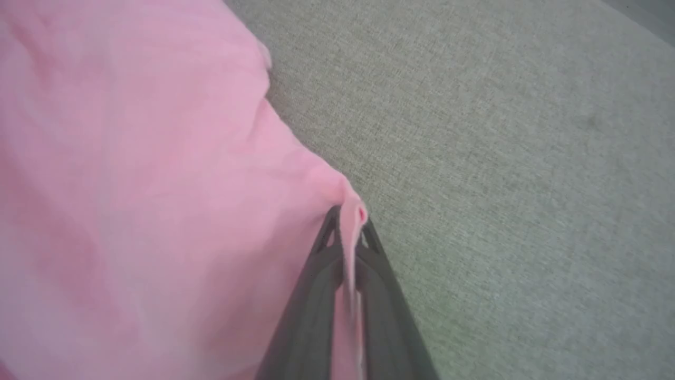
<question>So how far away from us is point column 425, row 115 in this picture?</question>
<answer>4.4 inches.</answer>
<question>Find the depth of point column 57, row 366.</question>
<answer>3.2 inches.</answer>
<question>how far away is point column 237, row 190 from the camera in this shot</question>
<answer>3.8 inches.</answer>
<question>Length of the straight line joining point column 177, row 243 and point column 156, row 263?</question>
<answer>0.4 inches.</answer>
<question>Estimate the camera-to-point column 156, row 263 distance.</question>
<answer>3.6 inches.</answer>
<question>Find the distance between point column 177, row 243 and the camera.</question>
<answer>3.6 inches.</answer>
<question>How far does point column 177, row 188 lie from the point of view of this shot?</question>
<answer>3.8 inches.</answer>
